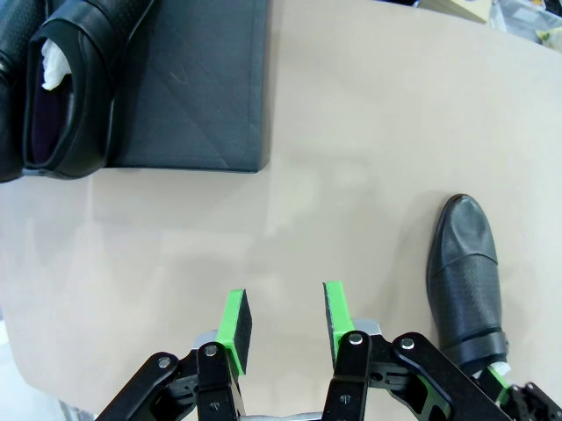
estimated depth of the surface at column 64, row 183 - 35 centimetres.
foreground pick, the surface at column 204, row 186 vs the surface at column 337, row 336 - The surface at column 337, row 336.
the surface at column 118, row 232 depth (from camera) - 35 centimetres.
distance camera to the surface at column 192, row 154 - 27 centimetres.
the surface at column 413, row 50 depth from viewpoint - 31 centimetres.
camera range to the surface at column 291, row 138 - 33 centimetres.
